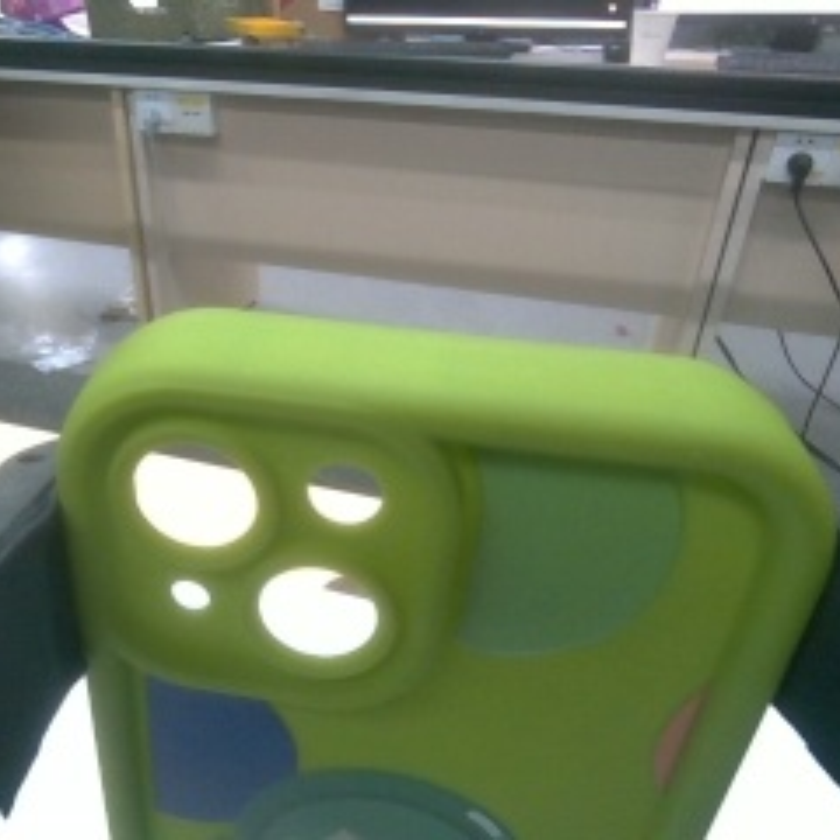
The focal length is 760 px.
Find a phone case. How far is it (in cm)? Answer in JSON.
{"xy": [449, 603], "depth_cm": 7.8}
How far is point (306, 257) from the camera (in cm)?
167.6
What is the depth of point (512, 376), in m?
0.07
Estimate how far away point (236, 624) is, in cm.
8.3
